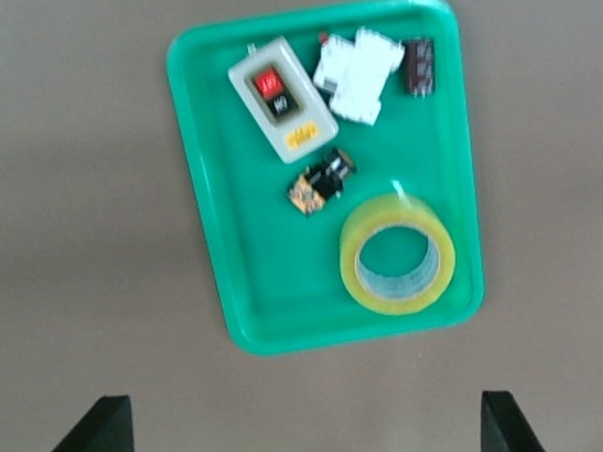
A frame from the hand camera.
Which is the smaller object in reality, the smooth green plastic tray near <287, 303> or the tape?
tape
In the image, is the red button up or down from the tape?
up
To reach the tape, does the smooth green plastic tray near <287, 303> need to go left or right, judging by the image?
right
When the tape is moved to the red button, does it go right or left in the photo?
left
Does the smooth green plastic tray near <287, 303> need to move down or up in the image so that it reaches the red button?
up
